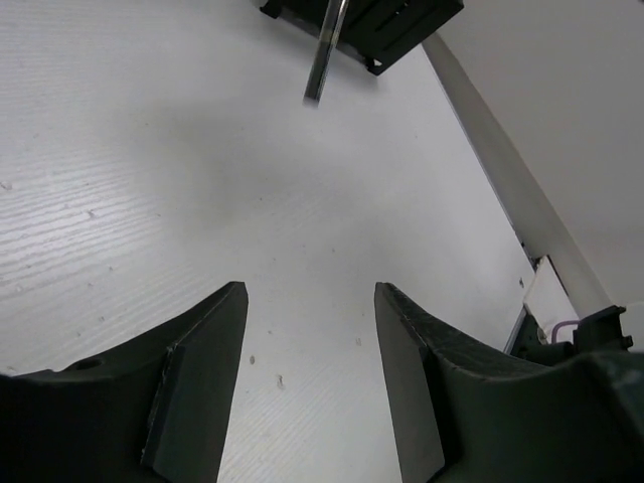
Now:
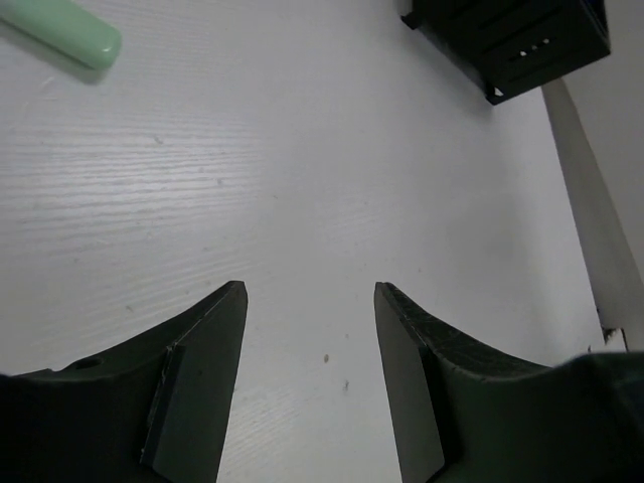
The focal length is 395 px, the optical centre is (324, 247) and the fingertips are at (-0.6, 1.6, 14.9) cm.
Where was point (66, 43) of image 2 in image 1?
out of view
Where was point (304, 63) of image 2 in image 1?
[161, 73]
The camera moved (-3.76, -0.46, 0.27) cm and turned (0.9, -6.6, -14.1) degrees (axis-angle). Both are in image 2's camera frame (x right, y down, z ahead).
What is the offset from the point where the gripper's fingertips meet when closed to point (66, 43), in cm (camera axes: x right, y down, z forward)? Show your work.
Match in image 1: out of view, so can't triangulate
Estimated depth ≈ 18.7 cm
Right of the camera ≈ -12.4 cm
Down from the camera ≈ -9.8 cm
Offset = (right, down, depth) - fingertips = (-12.4, -9.8, 18.7) - (-0.6, 1.6, 14.9) = (-11.8, -11.4, 3.8) cm
Between the fingers? no
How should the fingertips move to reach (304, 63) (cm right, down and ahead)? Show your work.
Match in image 1: (161, 73)
Lens distortion: small
Without the rotation = (161, 73) rotated by (-0.9, 6.6, 14.1) degrees = (256, 58)
Disparity in x = 256 - 304 = -48 px
Pixels from centre = 256 - 324 = -68 px
Depth = (focal length · move right - pixels from centre · move ahead) / disparity = (395 · (-3.76) - (-68) · 0.27) / (-48) = (-1485.2 - (-18.36)) / (-48) = -1466.84 / (-48) = 30.6 cm
Right of the camera = (x - centre x) · depth / focal length = (304 - 324) · 30.6 / 395 = -1.5 cm
Down from the camera = (y - centre y) · depth / focal length = (63 - 247) · 30.6 / 395 = -14.3 cm
Offset = (right, down, depth) - fingertips = (-1.5, -14.3, 30.6) - (-0.6, 1.6, 14.9) = (-0.9, -15.9, 15.7) cm
Between the fingers? no
